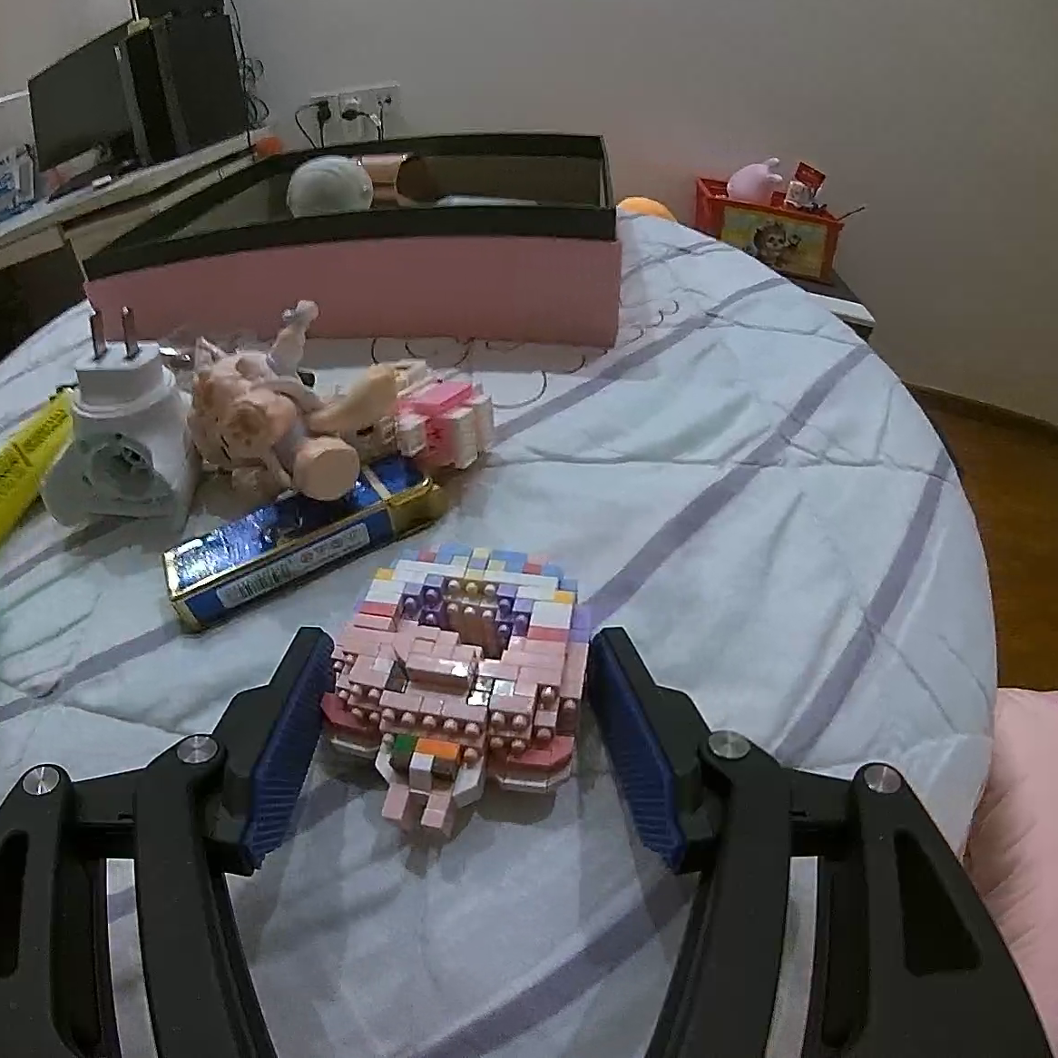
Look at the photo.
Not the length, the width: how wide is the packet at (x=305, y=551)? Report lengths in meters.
Looks like 0.023 meters.
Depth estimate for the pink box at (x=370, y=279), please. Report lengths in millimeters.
Roughly 221 millimeters.
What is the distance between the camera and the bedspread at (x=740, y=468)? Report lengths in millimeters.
Its depth is about 158 millimeters.
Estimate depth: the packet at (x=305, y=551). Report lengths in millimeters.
It's roughly 142 millimeters from the lens.
